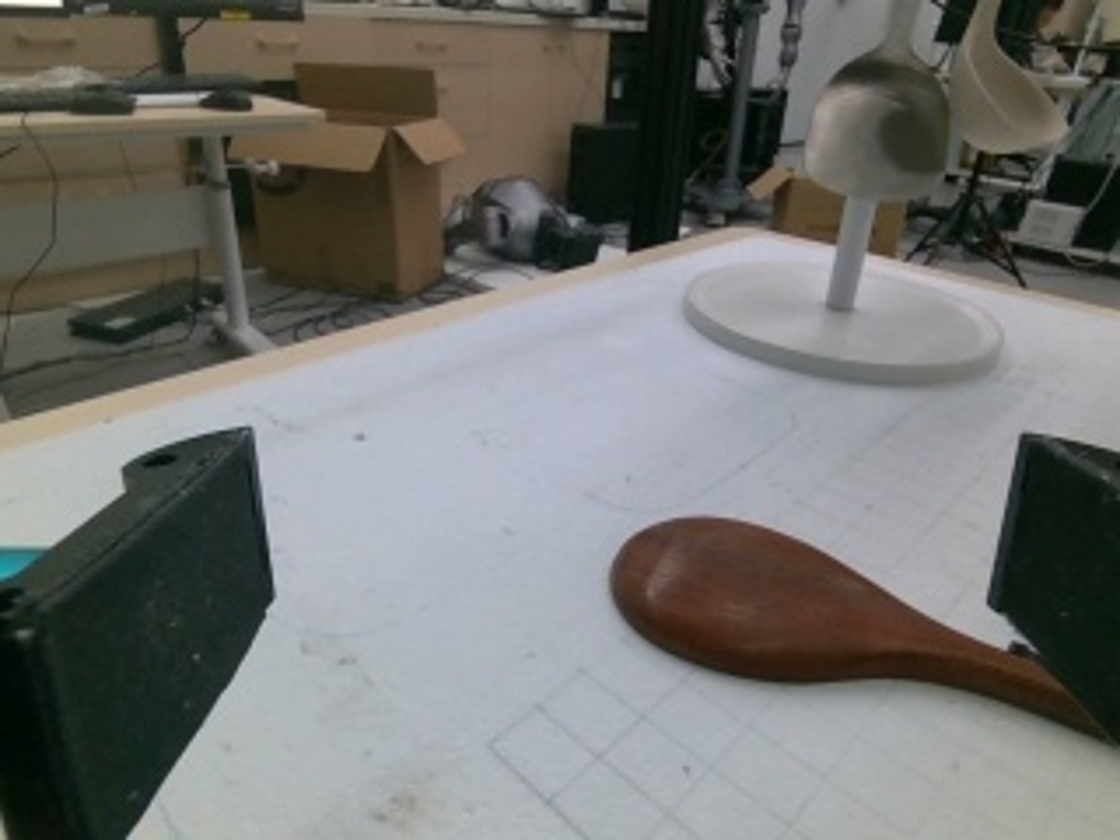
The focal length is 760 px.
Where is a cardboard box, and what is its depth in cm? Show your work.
Position in the image: (348, 222)
Edges: (326, 289), (360, 68)
Apparent span = √((360 − 326)² + (289 − 68)²) = 224 px
Physical span ≈ 68.5 cm
Depth = focal length × physical span / apparent span = 760 × 68.5 / 224 = 232.4 cm
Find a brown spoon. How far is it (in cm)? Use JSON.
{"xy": [736, 596], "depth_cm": 24.8}
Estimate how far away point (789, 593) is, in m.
0.250
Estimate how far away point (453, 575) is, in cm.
27.3
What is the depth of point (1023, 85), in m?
0.402
